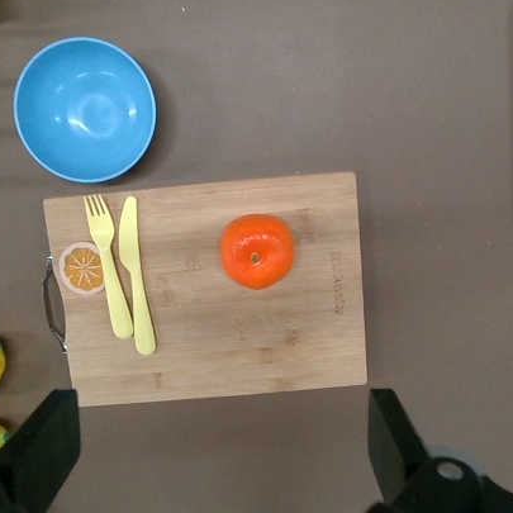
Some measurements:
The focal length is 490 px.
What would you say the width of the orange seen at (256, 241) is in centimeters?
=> Approx. 7.1 cm
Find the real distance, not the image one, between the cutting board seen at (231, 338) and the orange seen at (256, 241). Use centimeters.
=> Approx. 13.5 cm
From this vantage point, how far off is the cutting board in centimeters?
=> Approx. 53.7 cm
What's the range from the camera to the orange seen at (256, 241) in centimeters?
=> Approx. 46.4 cm
